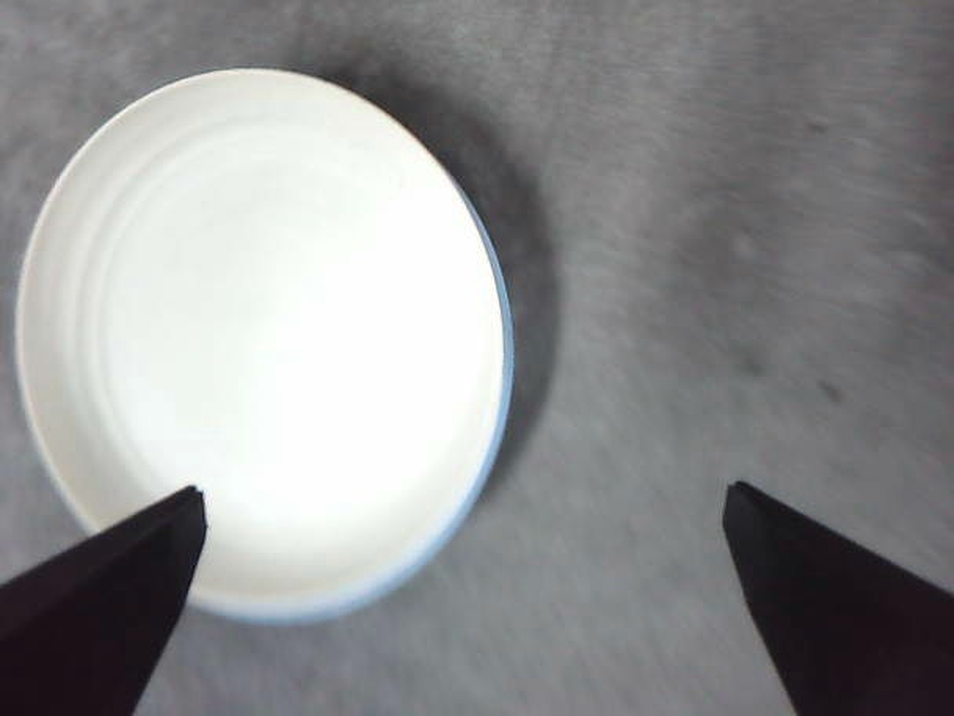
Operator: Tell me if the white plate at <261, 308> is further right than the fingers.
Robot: Nope
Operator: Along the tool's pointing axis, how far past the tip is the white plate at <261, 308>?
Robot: 16.4 cm
